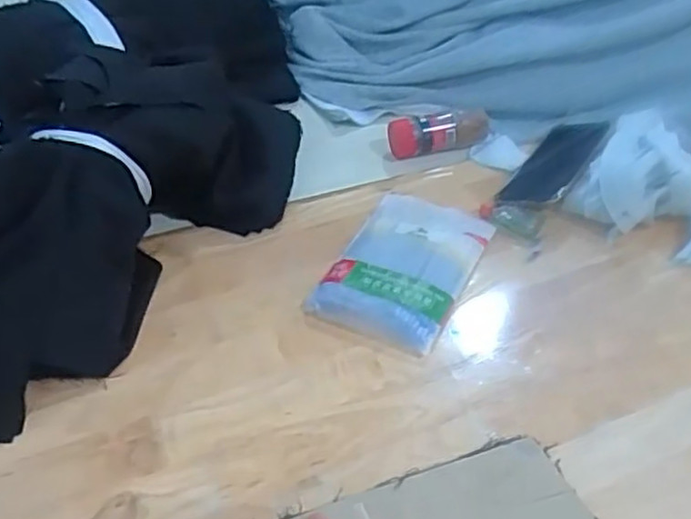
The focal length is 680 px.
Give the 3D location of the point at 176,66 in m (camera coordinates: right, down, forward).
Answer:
(-0.160, -0.184, 0.669)

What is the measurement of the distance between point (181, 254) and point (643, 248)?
0.426 meters

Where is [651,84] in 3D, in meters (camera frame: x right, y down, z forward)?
(0.360, -0.206, 0.773)

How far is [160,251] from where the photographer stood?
646 mm

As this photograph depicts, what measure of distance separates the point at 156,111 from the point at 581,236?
0.400 meters

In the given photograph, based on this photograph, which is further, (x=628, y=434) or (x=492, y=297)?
(x=492, y=297)

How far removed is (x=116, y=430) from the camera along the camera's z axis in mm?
488

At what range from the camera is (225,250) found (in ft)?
2.079

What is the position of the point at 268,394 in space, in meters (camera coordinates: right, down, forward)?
(-0.056, 0.100, 0.505)

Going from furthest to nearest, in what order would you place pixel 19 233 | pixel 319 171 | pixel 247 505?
1. pixel 319 171
2. pixel 19 233
3. pixel 247 505

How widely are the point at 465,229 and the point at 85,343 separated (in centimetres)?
33.4

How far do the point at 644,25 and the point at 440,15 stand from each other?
23.4cm

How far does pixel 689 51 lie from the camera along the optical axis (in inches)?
29.81

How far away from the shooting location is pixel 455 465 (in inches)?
17.65

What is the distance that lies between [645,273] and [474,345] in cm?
18.2

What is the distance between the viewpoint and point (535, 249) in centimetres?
61.2

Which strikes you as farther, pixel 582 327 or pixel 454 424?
pixel 582 327

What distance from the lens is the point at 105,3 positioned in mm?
828

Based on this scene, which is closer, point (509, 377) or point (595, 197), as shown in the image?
point (509, 377)

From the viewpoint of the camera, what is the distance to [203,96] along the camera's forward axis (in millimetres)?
649

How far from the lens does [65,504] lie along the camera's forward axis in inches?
17.93

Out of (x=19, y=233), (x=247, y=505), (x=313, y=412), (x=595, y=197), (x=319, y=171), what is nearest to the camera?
(x=247, y=505)

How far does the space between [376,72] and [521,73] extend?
0.572ft
